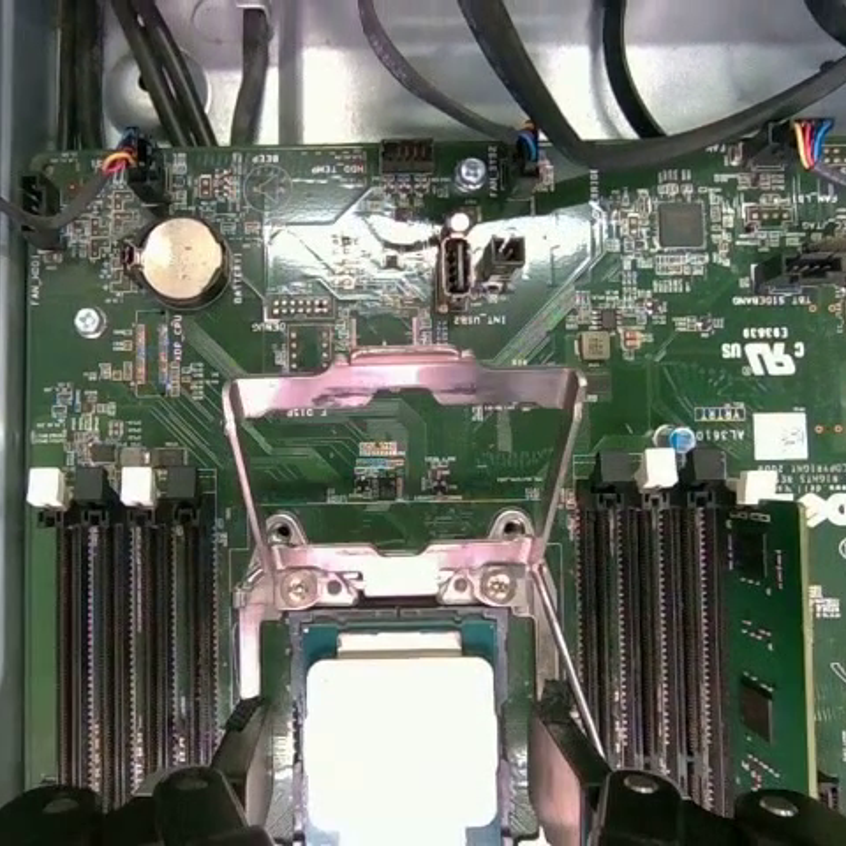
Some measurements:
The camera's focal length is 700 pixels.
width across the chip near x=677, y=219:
1 cm
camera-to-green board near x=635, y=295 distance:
17 cm
